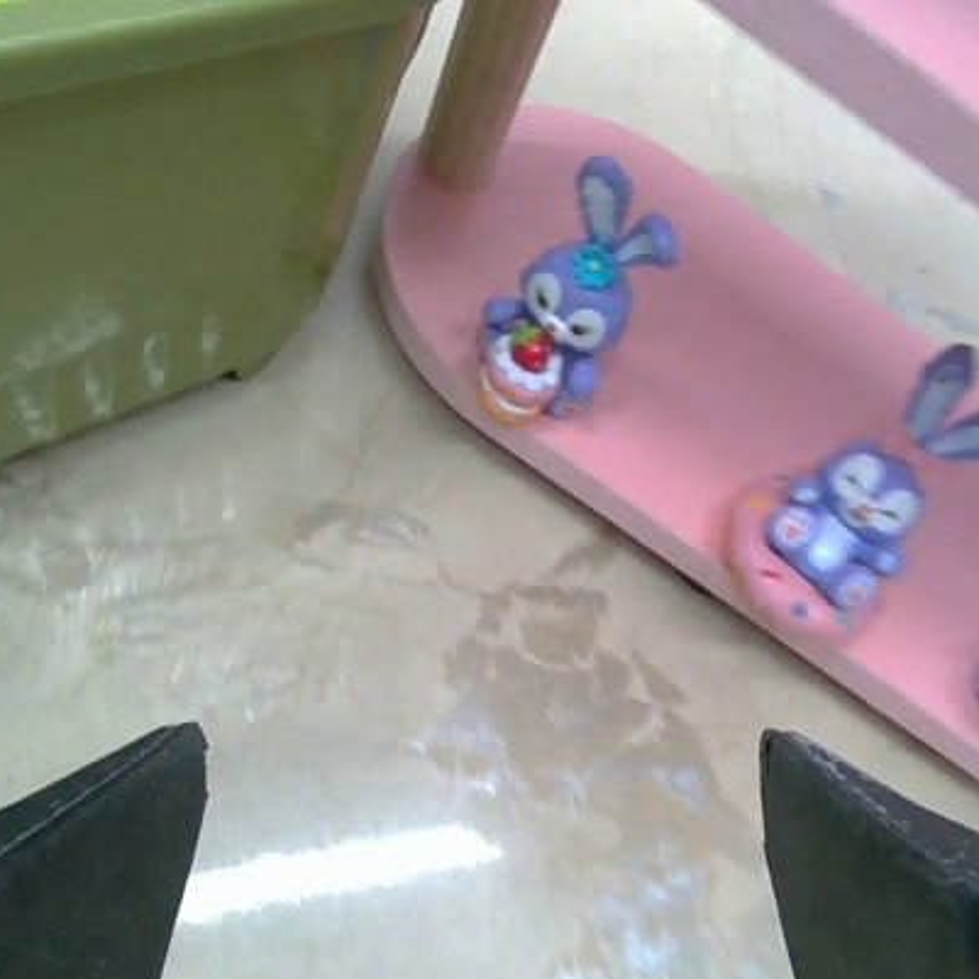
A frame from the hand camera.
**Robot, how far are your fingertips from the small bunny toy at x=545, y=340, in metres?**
~0.189 meters

